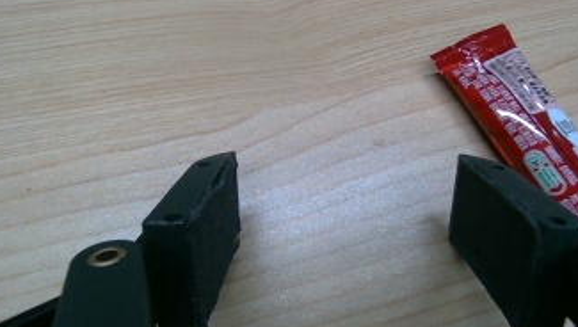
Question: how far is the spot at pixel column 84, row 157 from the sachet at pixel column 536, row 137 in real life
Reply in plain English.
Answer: Roughly 13.5 cm in a straight line.

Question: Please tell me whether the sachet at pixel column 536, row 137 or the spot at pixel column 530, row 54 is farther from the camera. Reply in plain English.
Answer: the spot at pixel column 530, row 54

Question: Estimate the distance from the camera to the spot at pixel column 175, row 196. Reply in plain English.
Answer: I'd estimate 7.4 cm.

